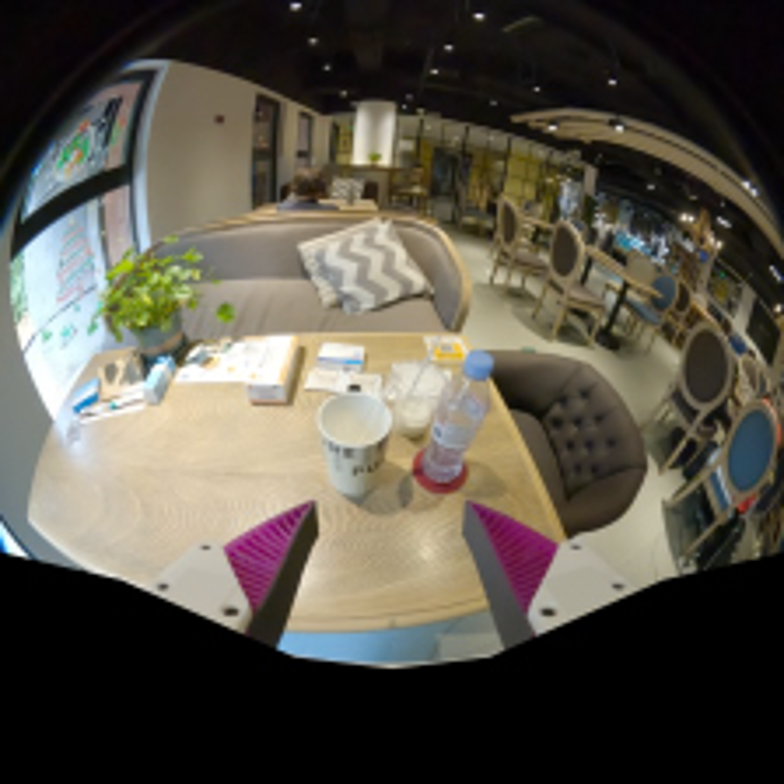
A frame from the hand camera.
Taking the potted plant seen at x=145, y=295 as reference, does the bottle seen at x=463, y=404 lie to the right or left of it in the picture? right
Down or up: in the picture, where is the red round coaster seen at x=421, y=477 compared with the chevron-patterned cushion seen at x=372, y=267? down
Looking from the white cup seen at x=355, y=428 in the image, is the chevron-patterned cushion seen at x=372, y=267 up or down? up
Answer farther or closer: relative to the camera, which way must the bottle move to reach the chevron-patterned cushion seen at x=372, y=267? farther
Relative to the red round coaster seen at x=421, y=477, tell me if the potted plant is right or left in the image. left
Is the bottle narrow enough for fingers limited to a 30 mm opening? no
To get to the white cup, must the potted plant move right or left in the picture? right
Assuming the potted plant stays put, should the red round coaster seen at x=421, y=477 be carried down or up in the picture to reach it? up
